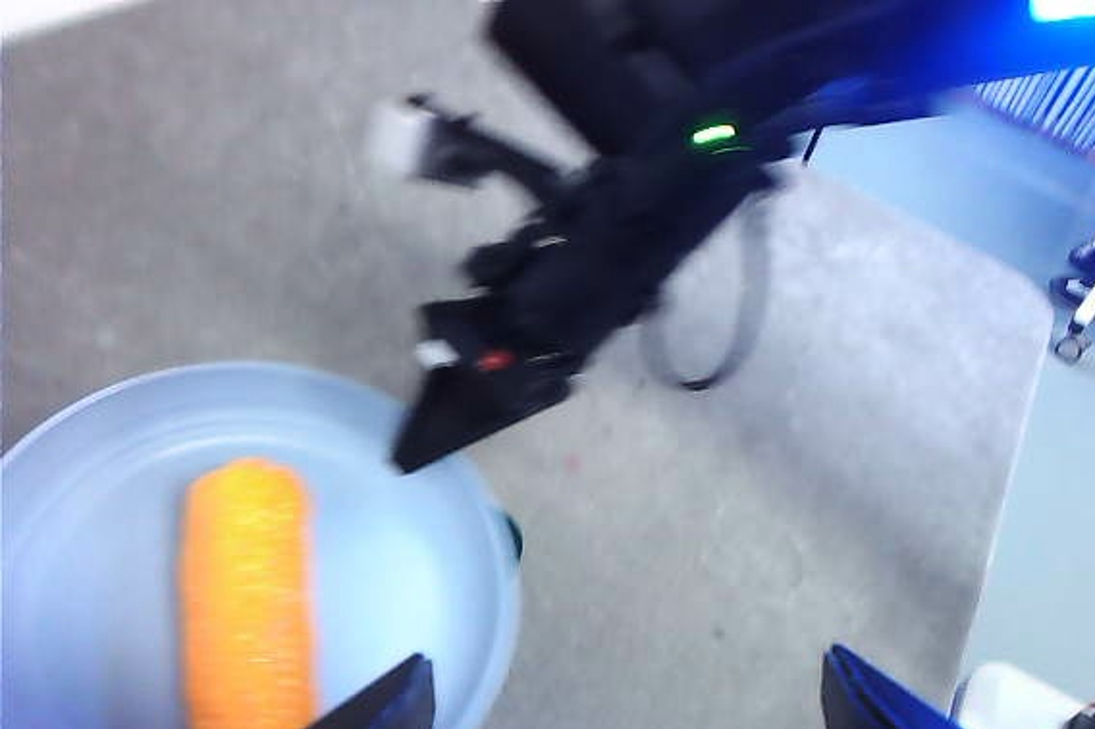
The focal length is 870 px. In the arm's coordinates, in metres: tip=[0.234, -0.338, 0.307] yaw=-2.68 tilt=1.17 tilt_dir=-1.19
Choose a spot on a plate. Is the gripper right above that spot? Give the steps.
Plate: at (407, 560)
Spot straight below the gripper: below the picture
Error right in the picture ~ -0.060 m
Error up in the picture ~ 0.175 m
Picture right, in the arm's axes = (cos(yaw), sin(yaw)) = (cos(-2.68), sin(-2.68)) = (-0.895, -0.445)
Picture up, in the arm's axes = (-sin(yaw), cos(yaw)) = (0.445, -0.895)
Move = error right * picture right + error up * picture up = -0.060 * (-0.895, -0.445) + 0.175 * (0.445, -0.895) = (0.132, -0.130) m
New position = tip + move = (0.234, -0.338) + (0.132, -0.130) = (0.366, -0.468) m
Distance to move = sqrt(0.132**2 + (-0.130)**2) = 0.185 m
Lined up (within 0.02 m)? 0.185 >= 0.02, so no
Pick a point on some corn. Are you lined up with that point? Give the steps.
Corn: at (247, 608)
Spot straight below the gripper: below the picture
Error right in the picture ~ -0.107 m
Error up in the picture ~ 0.121 m
Picture right, in the arm's axes = (cos(yaw), sin(yaw)) = (cos(-2.68), sin(-2.68)) = (-0.895, -0.445)
Picture up, in the arm's axes = (-sin(yaw), cos(yaw)) = (0.445, -0.895)
Move = error right * picture right + error up * picture up = -0.107 * (-0.895, -0.445) + 0.121 * (0.445, -0.895) = (0.150, -0.061) m
New position = tip + move = (0.234, -0.338) + (0.150, -0.061) = (0.384, -0.399) m
Distance to move = sqrt(0.150**2 + (-0.061)**2) = 0.162 m
Lined up (within 0.02 m)? 0.162 >= 0.02, so no
